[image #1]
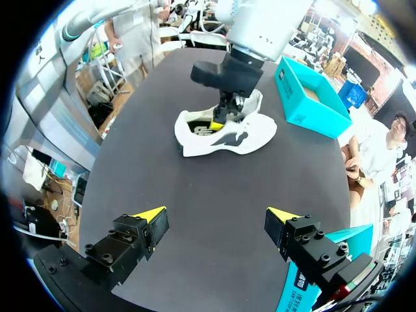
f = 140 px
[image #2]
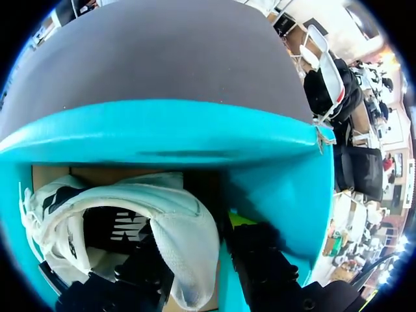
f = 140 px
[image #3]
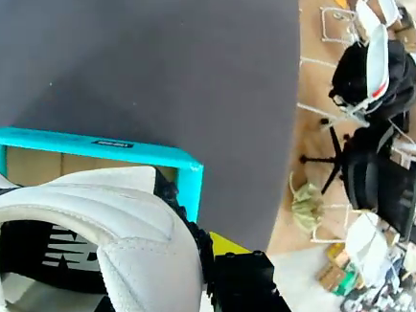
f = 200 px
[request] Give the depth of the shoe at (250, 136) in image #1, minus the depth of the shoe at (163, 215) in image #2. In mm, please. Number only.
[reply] 291
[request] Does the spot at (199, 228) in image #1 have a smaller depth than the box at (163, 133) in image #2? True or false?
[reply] False
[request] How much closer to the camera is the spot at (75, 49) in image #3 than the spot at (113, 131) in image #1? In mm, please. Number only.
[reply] 101
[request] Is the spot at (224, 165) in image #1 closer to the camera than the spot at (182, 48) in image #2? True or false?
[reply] False
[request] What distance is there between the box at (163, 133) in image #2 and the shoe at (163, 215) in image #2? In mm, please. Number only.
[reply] 43
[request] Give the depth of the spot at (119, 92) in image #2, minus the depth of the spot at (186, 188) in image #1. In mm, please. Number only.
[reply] -177
